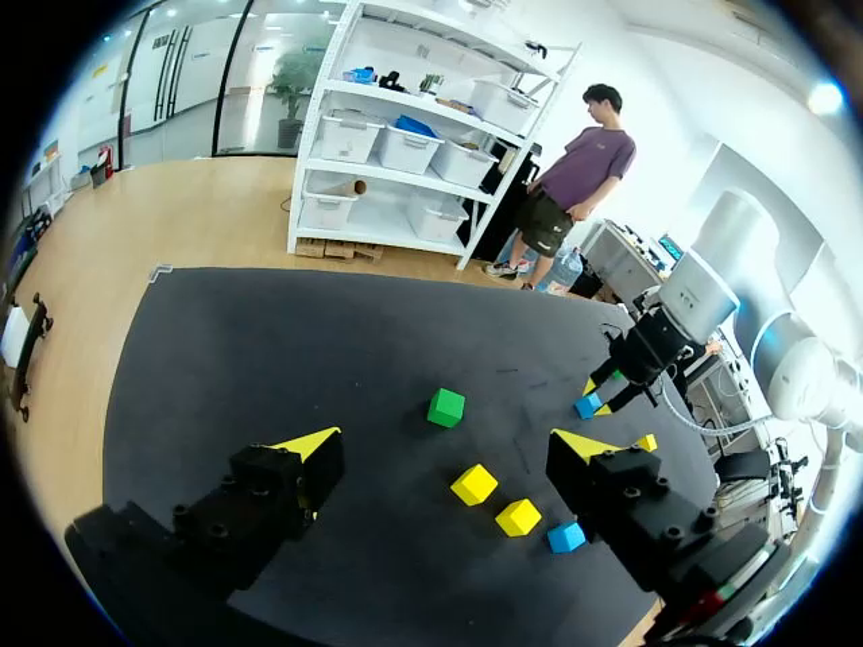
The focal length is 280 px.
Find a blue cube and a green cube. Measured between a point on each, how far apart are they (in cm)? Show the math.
Blue cube: at (564, 538), depth ≈ 23.0 cm
Green cube: at (448, 405), depth ≈ 29.7 cm
Difference in the image plane ≈ 19.8 cm
Depth difference = 29.7 - 23.0 = 6.7 cm
Distance = sqrt(difference in the image plane^2 + depth difference^2) = sqrt(19.8^2 + 6.7^2) = 20.9 cm
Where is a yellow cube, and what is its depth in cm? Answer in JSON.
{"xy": [475, 484], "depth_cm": 24.5}
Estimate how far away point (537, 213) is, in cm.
151.2
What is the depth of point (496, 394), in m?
0.369
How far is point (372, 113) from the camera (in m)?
1.257
